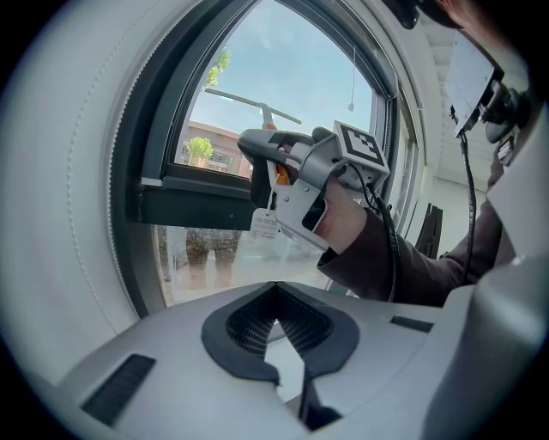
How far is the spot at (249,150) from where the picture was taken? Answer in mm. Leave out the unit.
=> 163
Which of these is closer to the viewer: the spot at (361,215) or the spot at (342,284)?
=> spot at (361,215)
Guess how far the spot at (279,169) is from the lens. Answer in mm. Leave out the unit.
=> 158
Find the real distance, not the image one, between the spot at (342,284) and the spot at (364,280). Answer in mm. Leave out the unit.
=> 30
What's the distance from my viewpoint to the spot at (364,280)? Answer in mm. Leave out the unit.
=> 136
